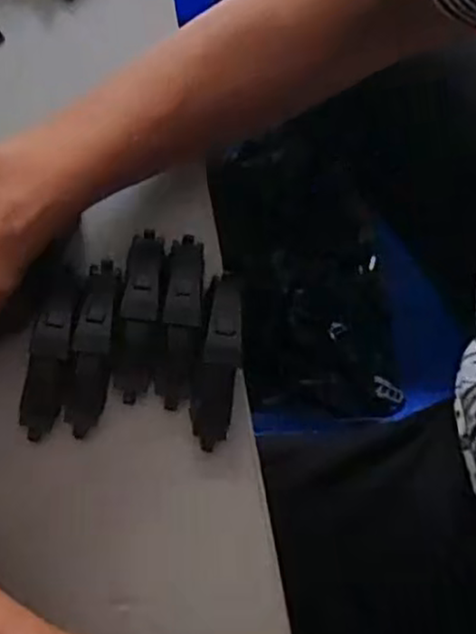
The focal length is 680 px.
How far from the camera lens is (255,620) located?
333mm

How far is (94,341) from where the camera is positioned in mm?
327

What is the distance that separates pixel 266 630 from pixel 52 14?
329mm

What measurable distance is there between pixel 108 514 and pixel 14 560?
0.148ft

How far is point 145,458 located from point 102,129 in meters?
0.15

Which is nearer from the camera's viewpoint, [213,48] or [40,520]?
[213,48]

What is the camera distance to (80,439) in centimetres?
33.3

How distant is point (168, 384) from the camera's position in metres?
0.34

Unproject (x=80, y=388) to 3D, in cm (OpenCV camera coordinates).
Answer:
(-7.6, 3.3, 33.2)

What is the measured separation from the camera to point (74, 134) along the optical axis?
11.23 inches

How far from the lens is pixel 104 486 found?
0.33m

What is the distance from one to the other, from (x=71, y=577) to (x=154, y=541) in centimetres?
4.0

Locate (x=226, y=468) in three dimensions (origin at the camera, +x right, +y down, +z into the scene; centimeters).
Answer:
(-0.7, 6.8, 34.2)

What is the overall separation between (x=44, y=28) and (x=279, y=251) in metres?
0.50

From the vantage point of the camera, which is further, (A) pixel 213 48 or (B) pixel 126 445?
(B) pixel 126 445

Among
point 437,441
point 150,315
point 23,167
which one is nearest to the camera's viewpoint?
point 23,167

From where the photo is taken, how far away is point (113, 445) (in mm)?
336

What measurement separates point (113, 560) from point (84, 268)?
13.3 centimetres

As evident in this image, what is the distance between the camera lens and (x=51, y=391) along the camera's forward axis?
328mm

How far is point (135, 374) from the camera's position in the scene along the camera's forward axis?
13.21 inches

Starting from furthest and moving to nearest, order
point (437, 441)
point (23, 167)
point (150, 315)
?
point (437, 441) → point (150, 315) → point (23, 167)

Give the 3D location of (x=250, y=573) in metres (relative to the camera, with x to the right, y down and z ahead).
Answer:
(0.002, 0.110, 0.337)
